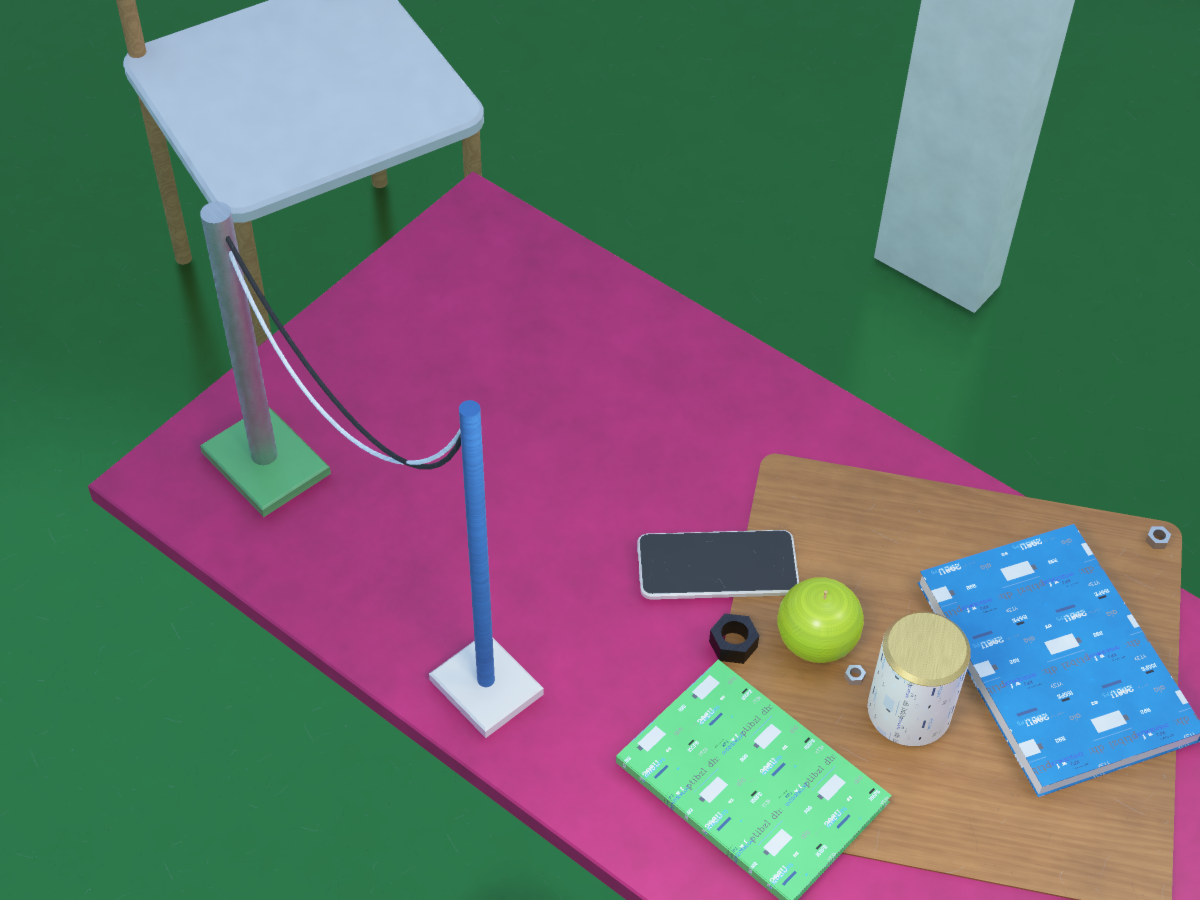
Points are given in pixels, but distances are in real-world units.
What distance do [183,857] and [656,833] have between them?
120.3 cm

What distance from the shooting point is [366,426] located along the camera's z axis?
6.183 ft

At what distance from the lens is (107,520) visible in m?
2.97

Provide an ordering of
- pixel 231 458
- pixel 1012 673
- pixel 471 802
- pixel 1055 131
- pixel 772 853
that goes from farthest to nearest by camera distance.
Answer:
1. pixel 1055 131
2. pixel 471 802
3. pixel 231 458
4. pixel 1012 673
5. pixel 772 853

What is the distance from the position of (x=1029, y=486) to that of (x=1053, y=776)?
1455 mm

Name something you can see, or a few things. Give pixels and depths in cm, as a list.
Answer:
- nut (1160, 533): 181.0 cm

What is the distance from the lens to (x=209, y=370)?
316.2cm

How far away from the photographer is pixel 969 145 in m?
3.02

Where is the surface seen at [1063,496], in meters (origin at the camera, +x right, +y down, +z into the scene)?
(0.736, 0.074, 3.027)

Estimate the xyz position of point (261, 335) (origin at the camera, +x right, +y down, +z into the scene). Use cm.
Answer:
(-52.6, -17.8, 296.3)

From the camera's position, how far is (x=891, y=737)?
1663 mm

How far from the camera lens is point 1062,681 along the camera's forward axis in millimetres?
1690

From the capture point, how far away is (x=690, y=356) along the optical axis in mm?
1947

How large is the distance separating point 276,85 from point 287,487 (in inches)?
49.64

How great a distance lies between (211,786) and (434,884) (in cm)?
35.4

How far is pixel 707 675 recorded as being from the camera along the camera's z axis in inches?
66.79

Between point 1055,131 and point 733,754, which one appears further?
point 1055,131

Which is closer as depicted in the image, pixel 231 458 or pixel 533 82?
pixel 231 458
